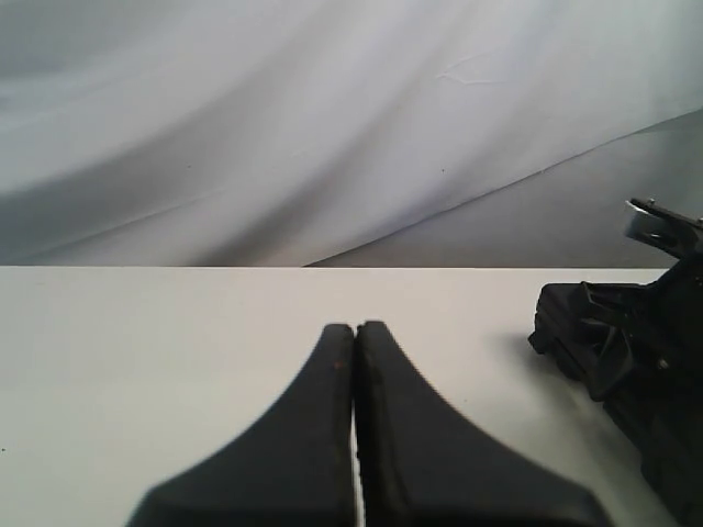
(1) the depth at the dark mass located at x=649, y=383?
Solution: around 0.400 meters
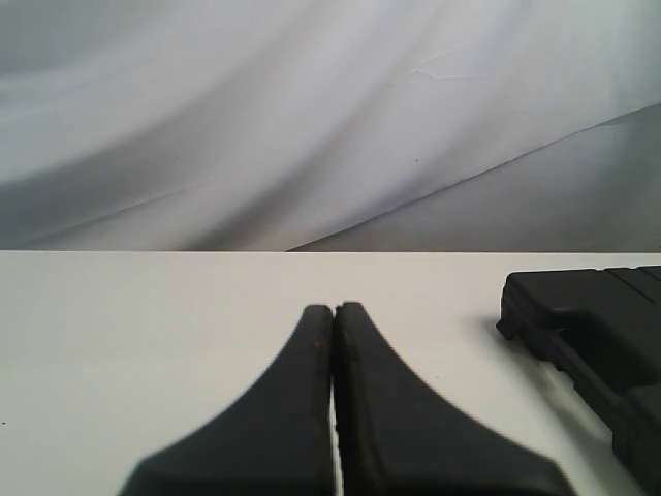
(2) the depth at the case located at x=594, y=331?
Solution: around 0.452 meters
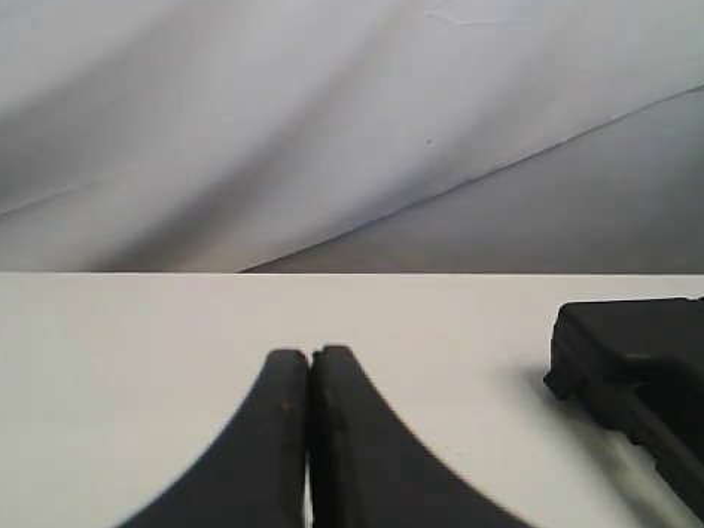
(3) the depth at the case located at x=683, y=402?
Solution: around 0.469 meters
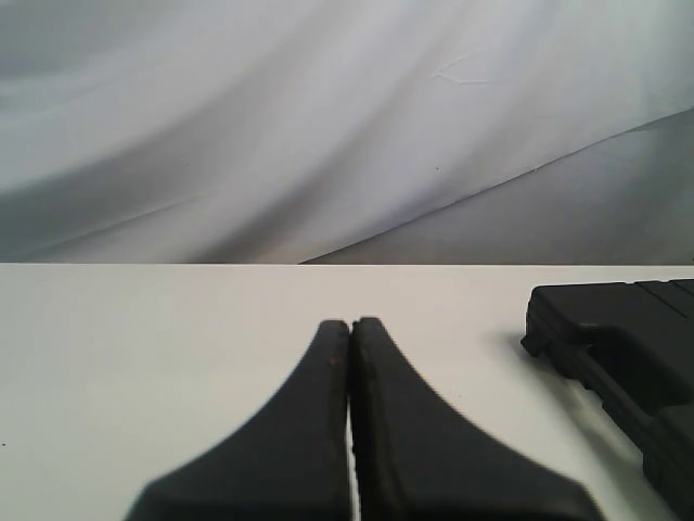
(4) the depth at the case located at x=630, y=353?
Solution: around 0.445 meters
